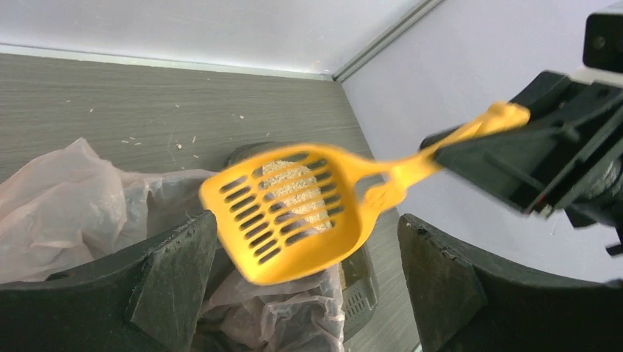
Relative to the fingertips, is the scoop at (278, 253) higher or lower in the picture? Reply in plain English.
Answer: The scoop at (278, 253) is lower in the picture.
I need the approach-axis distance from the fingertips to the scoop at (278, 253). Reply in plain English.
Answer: Moving straight along its axis, the tool tip reaches the level of the scoop at (278, 253) after 39 mm.
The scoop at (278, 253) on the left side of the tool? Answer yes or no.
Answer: yes
